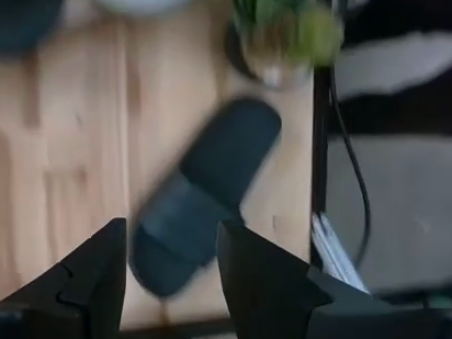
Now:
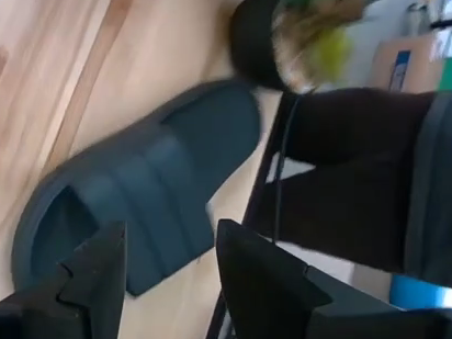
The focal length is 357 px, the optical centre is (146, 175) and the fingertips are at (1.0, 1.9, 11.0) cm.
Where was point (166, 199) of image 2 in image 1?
[197, 216]
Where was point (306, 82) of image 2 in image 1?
[296, 71]
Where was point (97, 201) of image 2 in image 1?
[157, 232]
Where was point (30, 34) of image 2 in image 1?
[92, 150]
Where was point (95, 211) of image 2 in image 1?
[160, 239]
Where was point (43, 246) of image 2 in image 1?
[147, 273]
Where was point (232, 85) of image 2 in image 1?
[241, 99]
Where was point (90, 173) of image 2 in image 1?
[149, 215]
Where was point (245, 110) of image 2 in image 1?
[257, 111]
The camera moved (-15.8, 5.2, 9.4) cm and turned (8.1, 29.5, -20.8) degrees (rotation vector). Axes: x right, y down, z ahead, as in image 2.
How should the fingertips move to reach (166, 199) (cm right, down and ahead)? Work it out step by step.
In image 1: (197, 216)
Lens distortion: small
With the camera's turn undone = (197, 216) rotated by (-8.1, -29.5, 20.8) degrees = (-22, 255)
Shift in x = -22 − 166 = -188 px
Pixels from centre = -22 − 146 = -168 px
Depth = (focal length × move right − pixels from centre × move ahead) ÷ shift = (357 × (-15.8) − (-168) × 9.4) ÷ (-188) = (-5640.6 − (-1579.2)) ÷ (-188) = -4061.4 ÷ (-188) = 21.6 cm
Right of the camera = (x − centre x) × depth ÷ focal length = (166 − 146) × 21.6 ÷ 357 = 1.2 cm
Down from the camera = (y − centre y) × depth ÷ focal length = (199 − 175) × 21.6 ÷ 357 = 1.5 cm
From the fingertips = (right, down, depth) − fingertips = (1.2, 1.5, 21.6) − (1.0, 1.9, 11.0) = (0.2, -0.4, 10.6) cm
Between the fingers? no
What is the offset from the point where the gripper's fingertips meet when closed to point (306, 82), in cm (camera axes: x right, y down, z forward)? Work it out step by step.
In image 1: (296, 71)
Lens distortion: small
With the camera's turn undone = (296, 71) rotated by (-8.1, -29.5, 20.8) degrees = (122, 152)
Shift in x = 122 − 306 = -184 px
Pixels from centre = 122 − 146 = -24 px
Depth = (focal length × move right − pixels from centre × move ahead) ÷ shift = (357 × (-15.8) − (-24) × 9.4) ÷ (-184) = (-5640.6 − (-225.6)) ÷ (-184) = -5415 ÷ (-184) = 29.4 cm
Right of the camera = (x − centre x) × depth ÷ focal length = (306 − 146) × 29.4 ÷ 357 = 13.2 cm
Down from the camera = (y − centre y) × depth ÷ focal length = (82 − 175) × 29.4 ÷ 357 = -7.7 cm
From the fingertips = (right, down, depth) − fingertips = (13.2, -7.7, 29.4) − (1.0, 1.9, 11.0) = (12.2, -9.6, 18.4) cm
Between the fingers? no
